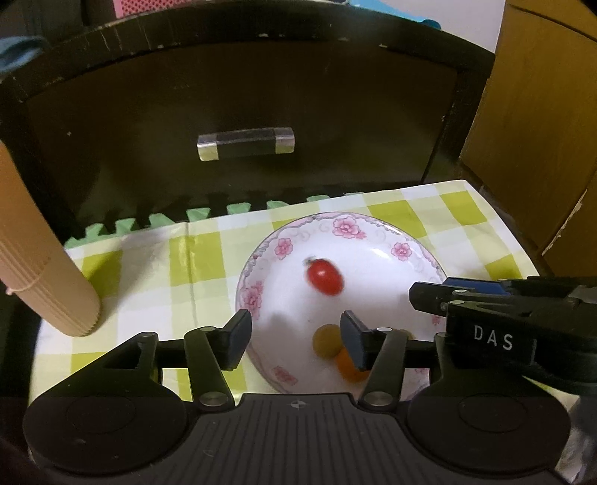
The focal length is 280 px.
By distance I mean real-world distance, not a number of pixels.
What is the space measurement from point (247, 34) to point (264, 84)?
0.165 feet

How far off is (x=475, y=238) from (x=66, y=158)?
0.475m

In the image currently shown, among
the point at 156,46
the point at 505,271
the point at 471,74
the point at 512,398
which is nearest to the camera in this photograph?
the point at 512,398

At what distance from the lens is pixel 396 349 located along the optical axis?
87 millimetres

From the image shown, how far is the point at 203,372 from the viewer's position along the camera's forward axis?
0.073m

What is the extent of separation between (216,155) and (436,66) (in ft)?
0.793

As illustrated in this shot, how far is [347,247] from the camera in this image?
0.875 ft

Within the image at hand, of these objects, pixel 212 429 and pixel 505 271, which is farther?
pixel 505 271

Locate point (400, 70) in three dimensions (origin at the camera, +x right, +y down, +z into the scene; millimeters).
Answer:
(99, -177, 216)

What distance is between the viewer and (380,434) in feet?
0.157

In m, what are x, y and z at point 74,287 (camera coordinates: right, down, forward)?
(-0.180, 0.029, 0.171)

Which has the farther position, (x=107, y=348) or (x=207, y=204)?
(x=207, y=204)

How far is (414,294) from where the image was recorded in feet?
0.572

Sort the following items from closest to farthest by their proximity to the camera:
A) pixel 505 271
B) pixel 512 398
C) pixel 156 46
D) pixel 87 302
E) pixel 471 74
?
1. pixel 512 398
2. pixel 156 46
3. pixel 87 302
4. pixel 471 74
5. pixel 505 271

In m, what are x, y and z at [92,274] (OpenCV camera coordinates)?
(-0.217, 0.023, 0.236)

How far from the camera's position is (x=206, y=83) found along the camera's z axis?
198mm

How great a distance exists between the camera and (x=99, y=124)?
19.2cm

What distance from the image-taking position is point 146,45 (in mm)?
154

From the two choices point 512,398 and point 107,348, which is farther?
point 107,348

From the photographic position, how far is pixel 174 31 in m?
0.152

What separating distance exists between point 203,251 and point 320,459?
247mm

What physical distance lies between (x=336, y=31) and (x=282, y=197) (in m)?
0.191

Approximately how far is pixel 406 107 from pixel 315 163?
0.387 feet
